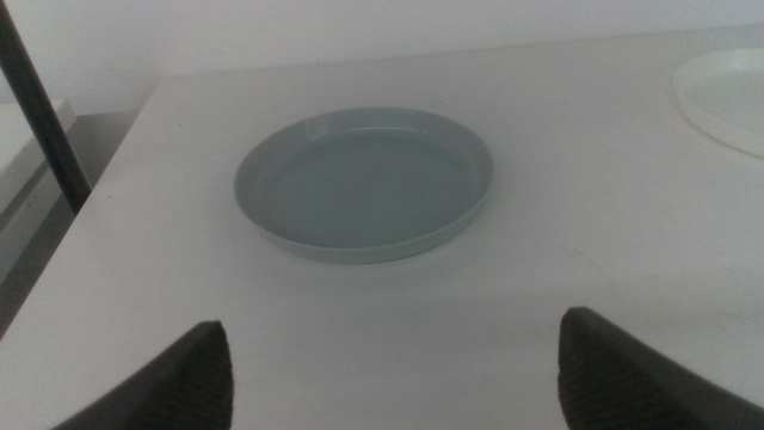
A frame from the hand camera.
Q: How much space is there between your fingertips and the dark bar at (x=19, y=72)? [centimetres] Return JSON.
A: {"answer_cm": 37.5}
